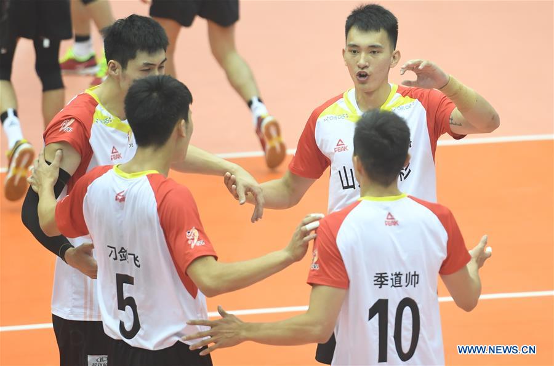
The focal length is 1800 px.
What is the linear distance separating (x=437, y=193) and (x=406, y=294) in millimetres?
9682

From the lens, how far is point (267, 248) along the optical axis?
1537 centimetres

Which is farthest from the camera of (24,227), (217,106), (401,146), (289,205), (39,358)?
(217,106)

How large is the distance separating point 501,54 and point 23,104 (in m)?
6.11

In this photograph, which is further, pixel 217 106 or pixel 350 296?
pixel 217 106

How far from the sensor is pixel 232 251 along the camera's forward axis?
1541cm

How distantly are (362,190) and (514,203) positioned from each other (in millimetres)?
9067

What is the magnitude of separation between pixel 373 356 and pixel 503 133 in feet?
39.2

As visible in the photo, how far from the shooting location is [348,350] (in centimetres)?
755

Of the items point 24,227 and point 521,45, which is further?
point 521,45

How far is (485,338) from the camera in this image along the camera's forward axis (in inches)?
495

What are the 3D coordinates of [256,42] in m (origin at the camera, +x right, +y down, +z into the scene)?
(-0.28, -1.95, 24.89)

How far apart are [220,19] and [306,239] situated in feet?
37.1

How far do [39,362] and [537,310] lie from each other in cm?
364

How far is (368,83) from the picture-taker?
369 inches

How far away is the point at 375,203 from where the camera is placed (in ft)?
24.0

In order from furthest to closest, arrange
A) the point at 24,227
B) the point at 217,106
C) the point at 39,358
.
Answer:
the point at 217,106, the point at 24,227, the point at 39,358

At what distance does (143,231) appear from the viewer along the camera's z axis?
25.0ft

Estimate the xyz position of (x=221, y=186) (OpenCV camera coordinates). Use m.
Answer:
(-0.56, 0.03, 18.06)

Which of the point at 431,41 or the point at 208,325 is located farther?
the point at 431,41

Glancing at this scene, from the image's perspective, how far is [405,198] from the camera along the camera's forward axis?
740 cm

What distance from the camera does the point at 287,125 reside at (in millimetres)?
20156

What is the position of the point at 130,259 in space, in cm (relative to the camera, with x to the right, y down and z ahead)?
(-63, 33, 774)
